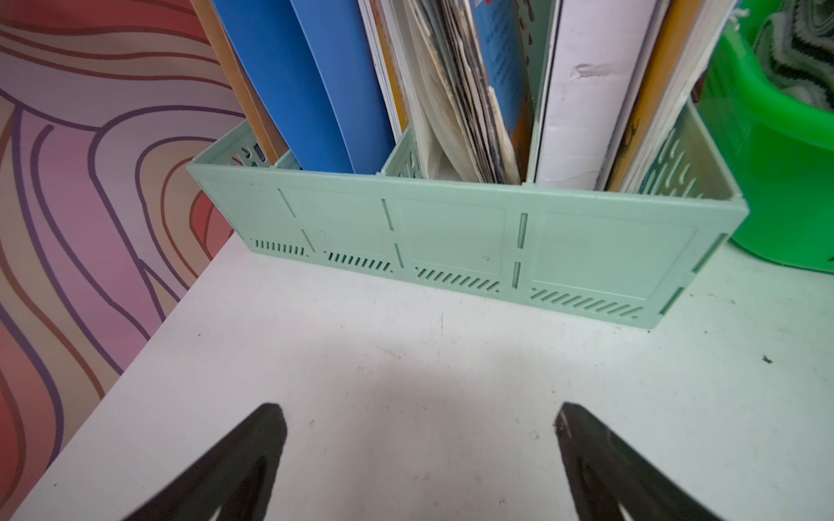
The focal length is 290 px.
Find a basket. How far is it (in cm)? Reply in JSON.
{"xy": [600, 255], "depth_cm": 15.1}
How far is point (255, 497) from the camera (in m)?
0.09
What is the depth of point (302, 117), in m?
0.19
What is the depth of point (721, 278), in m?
0.19
